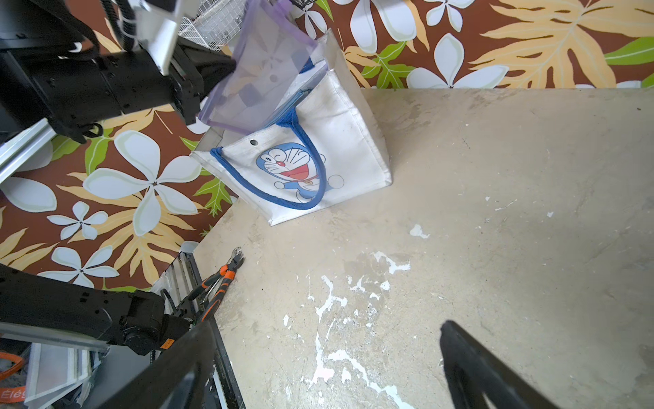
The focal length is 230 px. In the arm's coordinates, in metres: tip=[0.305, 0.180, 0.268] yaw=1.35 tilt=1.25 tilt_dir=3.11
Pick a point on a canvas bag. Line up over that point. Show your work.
Canvas bag: at (340, 117)
Going straight down, the gripper lands at: (435, 394)
Error right in the image ≈ -0.022 m
Error up in the image ≈ 0.308 m
Image right, in the arm's axes = (cos(yaw), sin(yaw)) = (cos(1.35), sin(1.35)) = (0.219, 0.976)
Image up, in the arm's axes = (-sin(yaw), cos(yaw)) = (-0.976, 0.219)
Move = error right × image right + error up × image up = -0.022 × (0.219, 0.976) + 0.308 × (-0.976, 0.219) = (-0.305, 0.046) m
Target = tip + move = (0.305, 0.180) + (-0.305, 0.046) = (0.000, 0.226) m
Distance to move = √((-0.305)² + 0.046²) = 0.308 m
Lined up before moving (within 0.02 m)? 0.308 ≥ 0.02, so no
